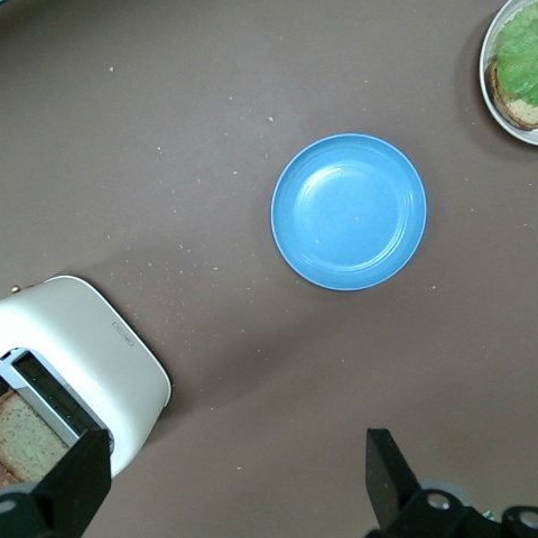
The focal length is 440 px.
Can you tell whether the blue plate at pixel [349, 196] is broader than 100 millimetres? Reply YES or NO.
YES
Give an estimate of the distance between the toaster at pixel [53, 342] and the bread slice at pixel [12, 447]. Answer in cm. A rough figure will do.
10
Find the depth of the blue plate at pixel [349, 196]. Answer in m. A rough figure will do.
0.56
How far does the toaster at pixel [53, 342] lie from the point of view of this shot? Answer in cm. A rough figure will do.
44
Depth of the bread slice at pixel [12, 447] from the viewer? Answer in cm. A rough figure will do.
40
